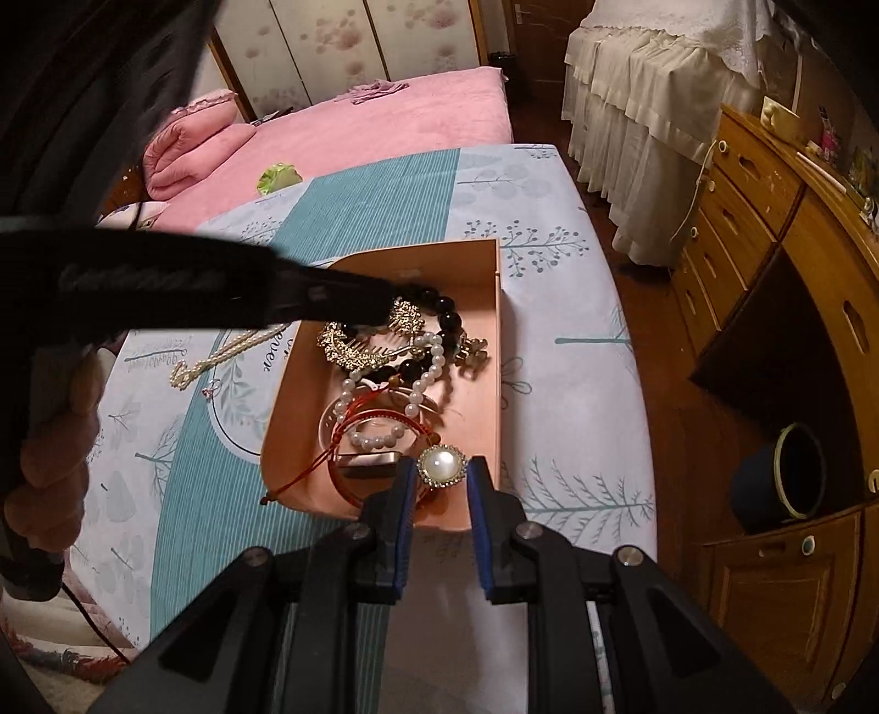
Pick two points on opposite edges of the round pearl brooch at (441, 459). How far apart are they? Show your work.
Physical size ≈ 1.7 cm
Edge pixels: (440, 444), (443, 488)
Apparent size = √((443 − 440)² + (488 − 444)²) = 44 px
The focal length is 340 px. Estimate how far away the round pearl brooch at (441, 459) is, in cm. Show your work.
Distance from the camera = focal length × physical size ÷ apparent size = 340 × 1.7 ÷ 44 = 13.1 cm
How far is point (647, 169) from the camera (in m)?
0.723
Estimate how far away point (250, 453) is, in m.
0.220
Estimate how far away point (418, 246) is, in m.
0.218
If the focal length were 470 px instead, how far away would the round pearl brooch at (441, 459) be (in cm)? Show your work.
Distance from the camera = focal length × physical size ÷ apparent size = 470 × 1.7 ÷ 44 = 18.2 cm
